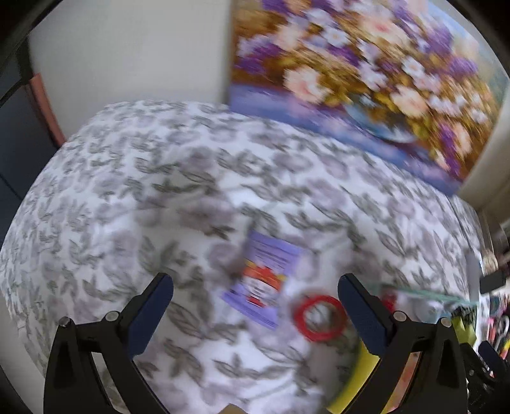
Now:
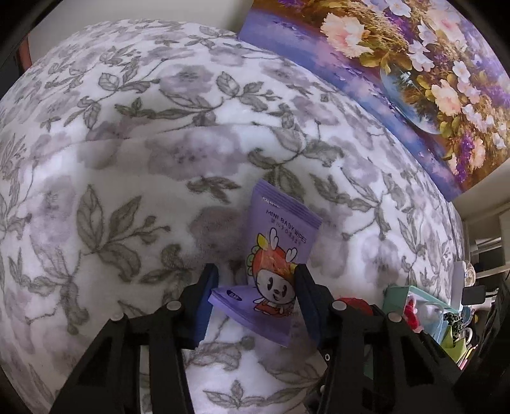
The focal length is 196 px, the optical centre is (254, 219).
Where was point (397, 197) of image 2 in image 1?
[372, 212]
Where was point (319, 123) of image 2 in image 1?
[293, 171]
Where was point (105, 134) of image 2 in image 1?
[150, 205]
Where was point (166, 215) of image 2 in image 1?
[192, 249]
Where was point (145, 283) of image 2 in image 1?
[181, 288]
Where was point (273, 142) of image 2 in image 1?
[254, 197]
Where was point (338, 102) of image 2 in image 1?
[314, 145]
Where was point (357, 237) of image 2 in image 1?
[327, 251]
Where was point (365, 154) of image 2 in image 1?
[337, 184]
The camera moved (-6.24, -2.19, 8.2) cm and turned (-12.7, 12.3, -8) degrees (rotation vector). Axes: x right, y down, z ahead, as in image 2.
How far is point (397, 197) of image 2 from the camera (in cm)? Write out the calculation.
In image 1: (372, 212)
Lens distortion: too large to triangulate
Depth by eye ≈ 21.3 cm
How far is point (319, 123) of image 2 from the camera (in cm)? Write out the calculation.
In image 1: (293, 171)
Lens distortion: too large to triangulate
Depth by eye ≈ 20.2 cm
